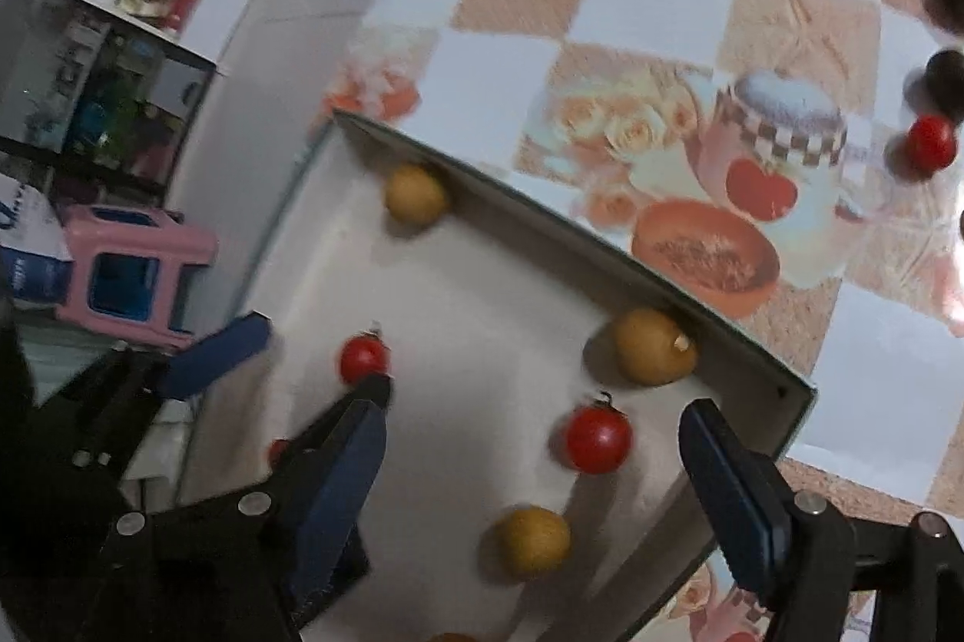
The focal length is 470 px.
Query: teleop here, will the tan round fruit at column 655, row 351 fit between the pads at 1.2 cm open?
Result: no
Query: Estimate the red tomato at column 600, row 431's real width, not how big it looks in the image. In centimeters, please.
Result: 2.2 cm
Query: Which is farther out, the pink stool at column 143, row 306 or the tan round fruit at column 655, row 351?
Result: the pink stool
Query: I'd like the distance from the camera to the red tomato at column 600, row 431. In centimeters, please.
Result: 14.1 cm
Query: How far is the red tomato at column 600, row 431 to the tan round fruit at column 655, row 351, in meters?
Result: 0.031 m
